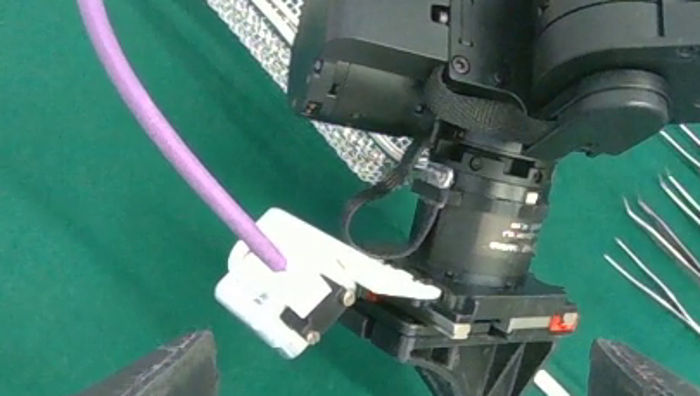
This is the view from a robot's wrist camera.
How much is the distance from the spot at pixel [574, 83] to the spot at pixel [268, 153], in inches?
9.4 in or so.
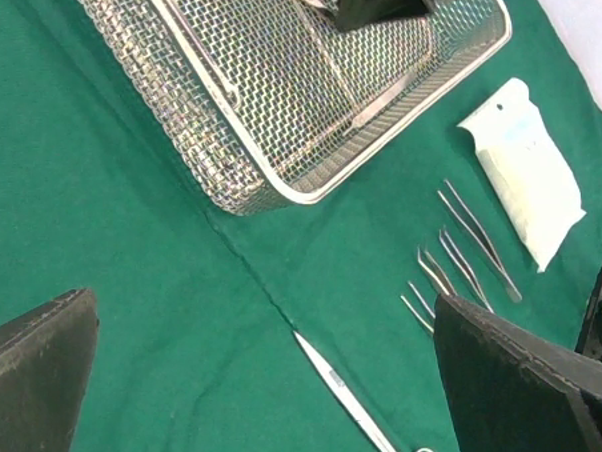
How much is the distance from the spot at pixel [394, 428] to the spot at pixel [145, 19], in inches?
12.2 in or so.
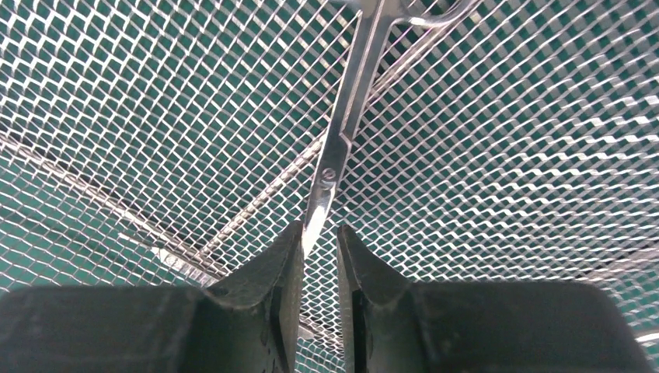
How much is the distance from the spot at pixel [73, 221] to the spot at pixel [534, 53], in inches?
8.5 in or so.
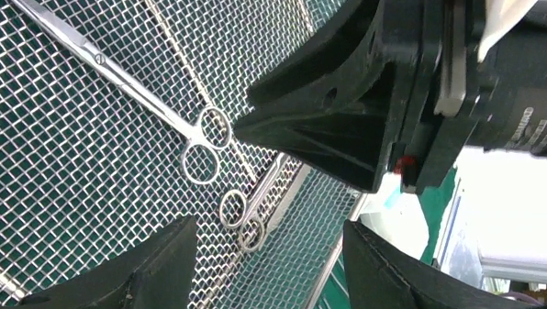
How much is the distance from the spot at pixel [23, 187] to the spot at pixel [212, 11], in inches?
6.5 in or so.
